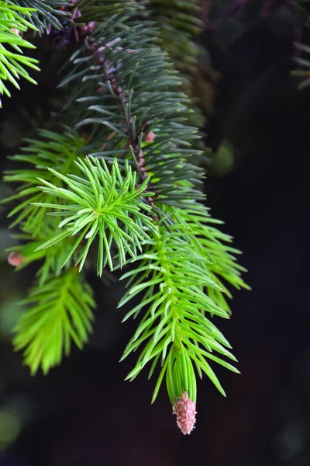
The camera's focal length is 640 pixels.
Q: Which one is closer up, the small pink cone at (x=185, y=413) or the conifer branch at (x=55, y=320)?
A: small pink cone
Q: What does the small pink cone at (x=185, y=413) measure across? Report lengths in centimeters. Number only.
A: 0.8
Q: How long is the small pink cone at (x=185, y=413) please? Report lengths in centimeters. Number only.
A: 1.4
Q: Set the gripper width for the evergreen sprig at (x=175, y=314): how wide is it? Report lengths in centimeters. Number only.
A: 3.7
